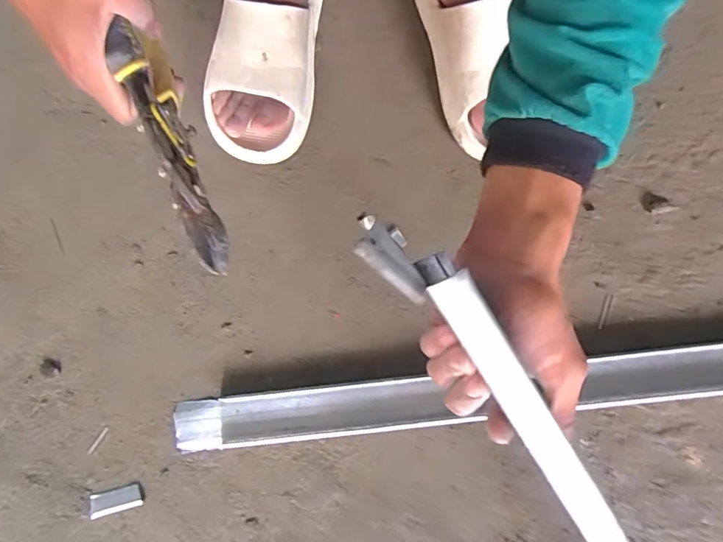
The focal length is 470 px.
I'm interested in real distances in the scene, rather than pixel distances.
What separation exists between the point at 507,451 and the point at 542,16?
38.2 centimetres

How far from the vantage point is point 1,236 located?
1.532ft

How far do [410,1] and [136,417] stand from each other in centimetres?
55.5

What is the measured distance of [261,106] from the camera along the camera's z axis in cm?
47.2

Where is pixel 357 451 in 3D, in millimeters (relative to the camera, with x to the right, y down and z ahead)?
(-5, 181, 471)

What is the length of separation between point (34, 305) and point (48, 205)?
0.355ft

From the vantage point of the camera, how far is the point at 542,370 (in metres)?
0.247

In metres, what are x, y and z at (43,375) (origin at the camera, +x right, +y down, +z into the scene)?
(-0.326, 0.107, 0.452)

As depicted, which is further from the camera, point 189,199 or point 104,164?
point 104,164

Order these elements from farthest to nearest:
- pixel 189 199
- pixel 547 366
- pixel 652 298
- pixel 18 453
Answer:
pixel 652 298, pixel 18 453, pixel 189 199, pixel 547 366

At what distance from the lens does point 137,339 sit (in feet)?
1.545

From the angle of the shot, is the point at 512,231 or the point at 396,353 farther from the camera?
the point at 396,353

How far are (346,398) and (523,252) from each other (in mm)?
276

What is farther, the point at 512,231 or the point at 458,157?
the point at 458,157

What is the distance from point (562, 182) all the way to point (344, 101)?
32.1cm

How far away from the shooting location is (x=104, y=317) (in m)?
0.470

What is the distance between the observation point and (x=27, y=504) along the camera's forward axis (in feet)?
1.427

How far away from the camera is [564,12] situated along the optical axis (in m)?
0.264

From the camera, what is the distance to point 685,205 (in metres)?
0.537

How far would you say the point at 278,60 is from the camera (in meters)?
0.447

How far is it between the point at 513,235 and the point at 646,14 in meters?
0.132

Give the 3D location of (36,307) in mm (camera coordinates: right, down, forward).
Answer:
(-344, 39, 465)

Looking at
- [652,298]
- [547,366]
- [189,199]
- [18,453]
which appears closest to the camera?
[547,366]
